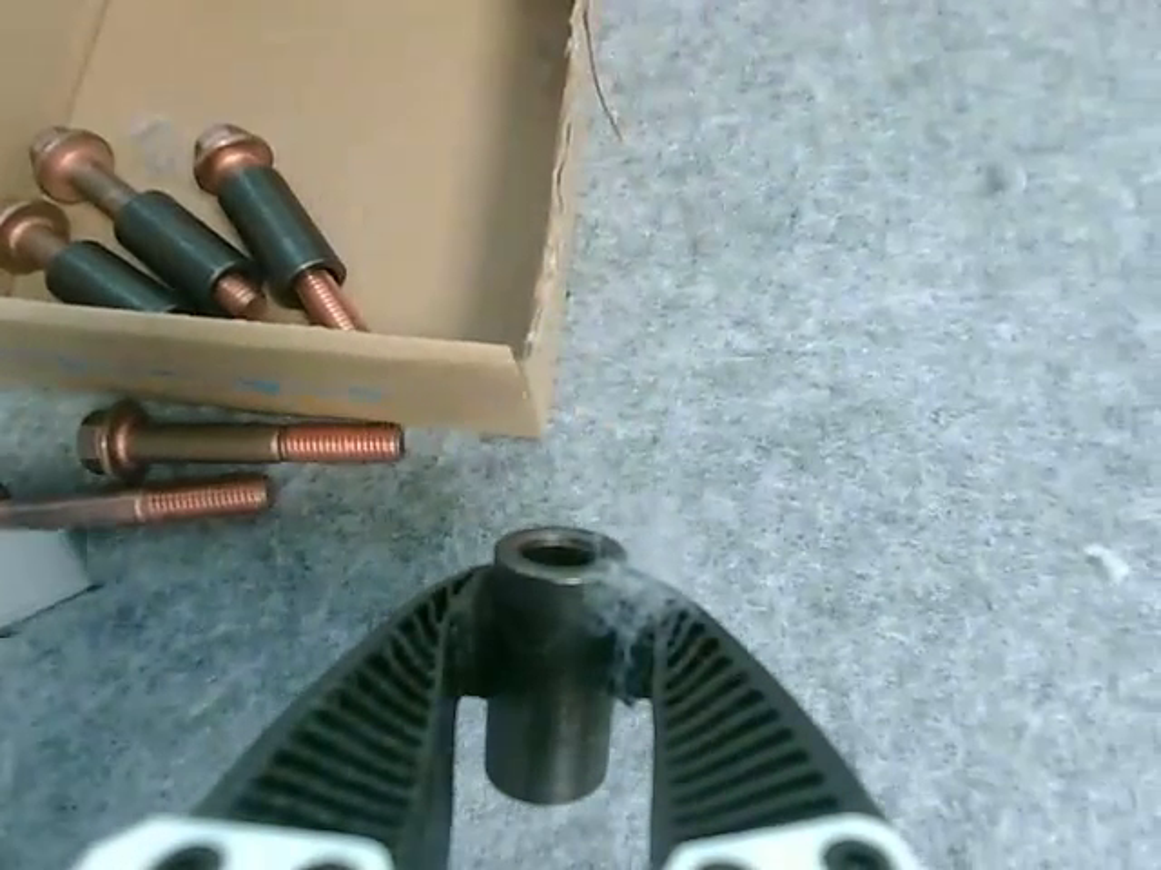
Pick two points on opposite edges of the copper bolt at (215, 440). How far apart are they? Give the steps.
True size ≈ 7.6 cm
Edge pixels: (78, 440), (403, 440)
Apparent size = 403 - 78 = 325 px
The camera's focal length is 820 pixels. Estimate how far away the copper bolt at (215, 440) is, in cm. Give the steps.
Depth = focal length × true size / apparent size = 820 × 7.6 / 325 = 19.2 cm
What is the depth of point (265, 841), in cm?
7.4
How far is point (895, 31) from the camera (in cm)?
23.1
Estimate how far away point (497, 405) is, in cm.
17.8
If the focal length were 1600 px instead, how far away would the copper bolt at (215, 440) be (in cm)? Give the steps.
Depth = focal length × true size / apparent size = 1600 × 7.6 / 325 = 37.4 cm
